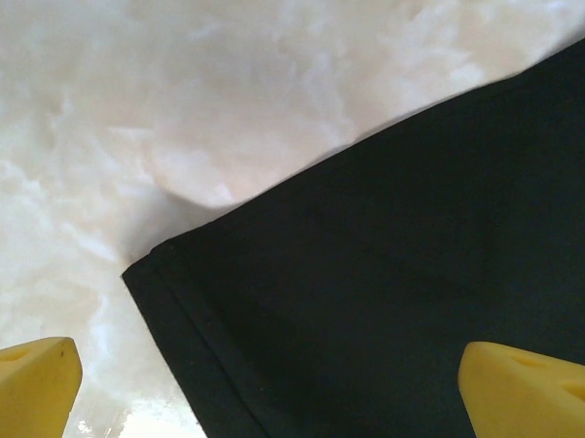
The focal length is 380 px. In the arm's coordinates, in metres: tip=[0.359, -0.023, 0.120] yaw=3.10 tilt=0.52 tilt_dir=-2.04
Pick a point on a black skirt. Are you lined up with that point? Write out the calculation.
Black skirt: at (370, 304)
Spot straight below the gripper: (222, 290)
Offset right in the picture ~ 0.080 m
Offset up in the picture ~ -0.010 m
Picture right, in the arm's axes = (cos(yaw), sin(yaw)) = (cos(3.10), sin(3.10)) = (-0.999, 0.042)
Picture up, in the arm's axes = (-sin(yaw), cos(yaw)) = (-0.042, -0.999)
Move = offset right * picture right + offset up * picture up = 0.080 * (-0.999, 0.042) + (-0.010) * (-0.042, -0.999) = (-0.080, 0.013) m
Goal = tip + move = (0.359, -0.023) + (-0.080, 0.013) = (0.279, -0.010) m
Distance to move = sqrt((-0.080)**2 + 0.013**2) = 0.081 m
Lined up (within 0.02 m)? 0.081 >= 0.02, so no
